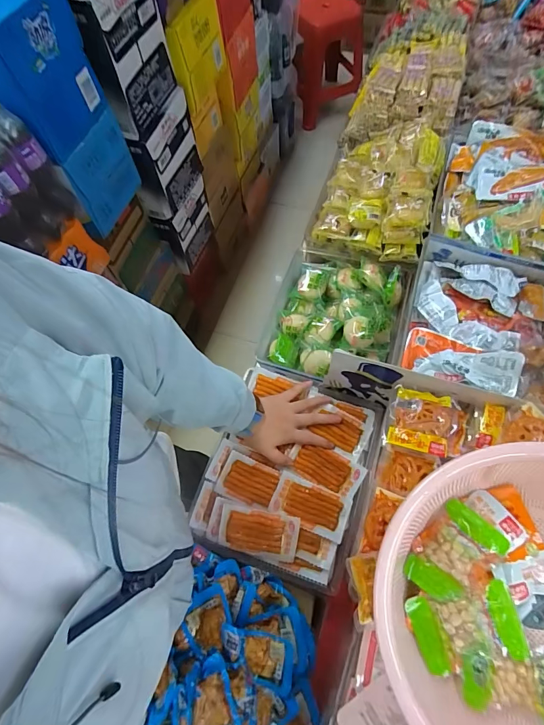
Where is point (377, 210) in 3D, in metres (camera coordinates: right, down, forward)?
(0.204, -0.295, 0.741)

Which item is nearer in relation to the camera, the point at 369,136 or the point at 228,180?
the point at 369,136

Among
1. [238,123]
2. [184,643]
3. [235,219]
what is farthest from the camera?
[235,219]

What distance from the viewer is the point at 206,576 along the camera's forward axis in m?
0.560

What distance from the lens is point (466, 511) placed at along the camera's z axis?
0.456m

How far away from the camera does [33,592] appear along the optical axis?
203mm

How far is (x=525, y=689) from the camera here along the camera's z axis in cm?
39.1

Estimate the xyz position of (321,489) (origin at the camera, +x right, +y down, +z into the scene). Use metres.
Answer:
(0.079, 0.202, 0.608)

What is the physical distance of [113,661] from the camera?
238 millimetres

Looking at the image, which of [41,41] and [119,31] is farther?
[119,31]

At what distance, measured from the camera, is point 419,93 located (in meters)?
0.821

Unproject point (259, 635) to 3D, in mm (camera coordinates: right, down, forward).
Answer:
(-16, 355, 497)

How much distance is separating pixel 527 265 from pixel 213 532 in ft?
2.342

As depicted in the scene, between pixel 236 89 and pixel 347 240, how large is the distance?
0.960m

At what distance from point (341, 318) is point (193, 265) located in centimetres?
85.7

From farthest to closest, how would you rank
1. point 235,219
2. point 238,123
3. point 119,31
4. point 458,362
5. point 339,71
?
point 339,71 → point 235,219 → point 238,123 → point 119,31 → point 458,362

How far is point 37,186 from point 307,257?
564 millimetres

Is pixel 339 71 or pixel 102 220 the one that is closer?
pixel 102 220

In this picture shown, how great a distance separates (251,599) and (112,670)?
34.6cm

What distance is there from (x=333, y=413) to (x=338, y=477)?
105 millimetres

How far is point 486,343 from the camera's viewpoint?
23.75 inches

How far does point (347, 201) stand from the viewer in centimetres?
79.4

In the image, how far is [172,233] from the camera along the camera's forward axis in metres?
1.236
